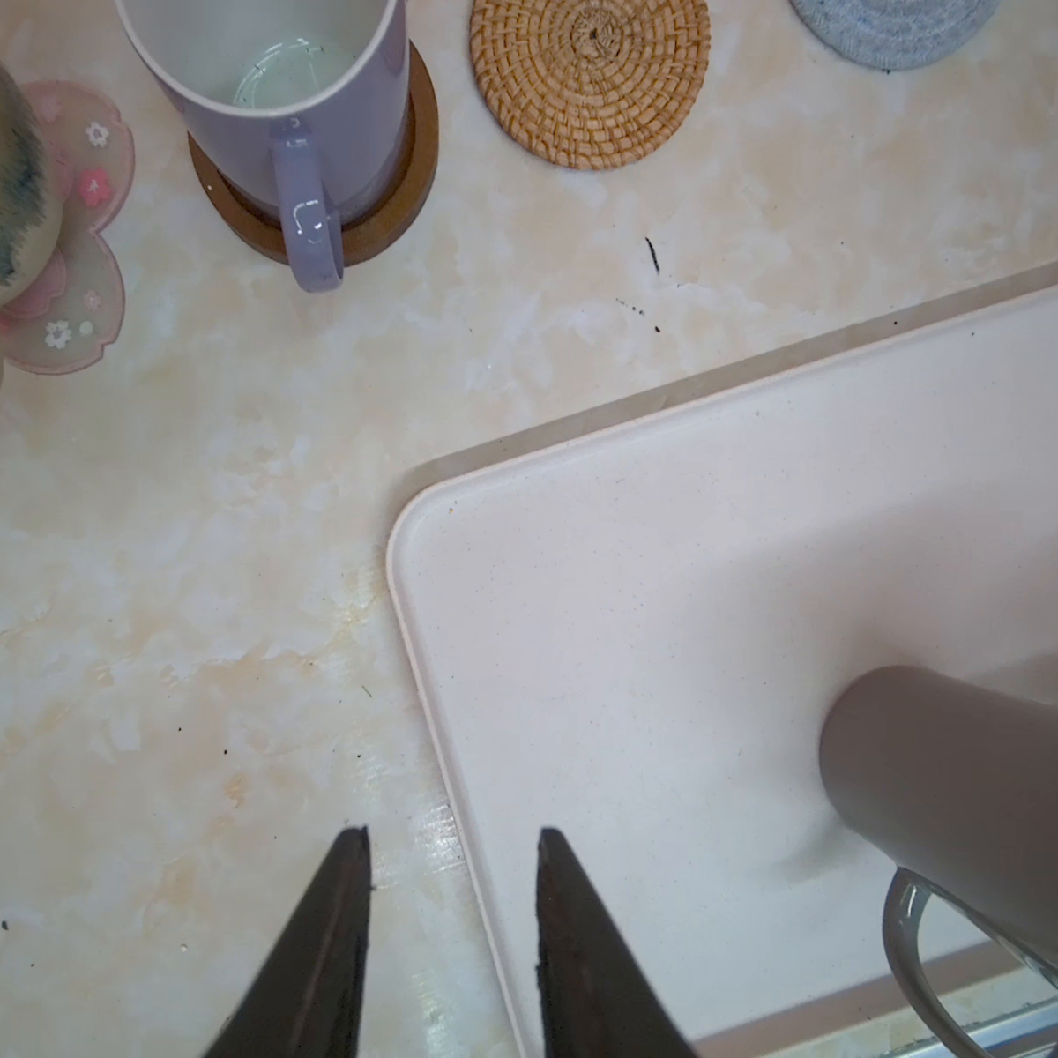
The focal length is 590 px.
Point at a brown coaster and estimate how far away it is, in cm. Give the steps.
Pixel: (590, 71)
Endpoints: (478, 84), (701, 84)
Apparent size = 701 - 478 = 223 px
Actual size: about 10.1 cm
Depth = focal length * actual size / apparent size = 590 * 10.1 / 223 = 26.7 cm
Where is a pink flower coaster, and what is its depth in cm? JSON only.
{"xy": [61, 321], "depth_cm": 26.3}
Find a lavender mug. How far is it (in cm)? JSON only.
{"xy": [284, 115], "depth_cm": 17.6}
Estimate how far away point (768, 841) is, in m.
0.273
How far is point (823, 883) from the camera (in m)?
0.273
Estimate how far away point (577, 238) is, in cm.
27.1
